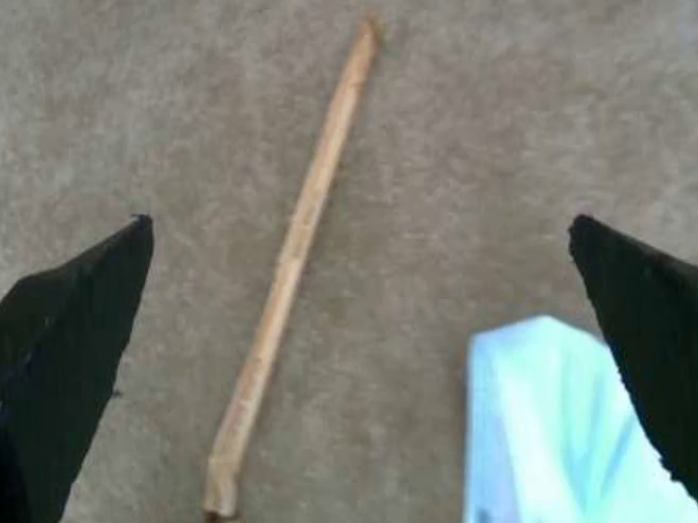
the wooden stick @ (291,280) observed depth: 0.297 m
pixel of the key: not in this picture
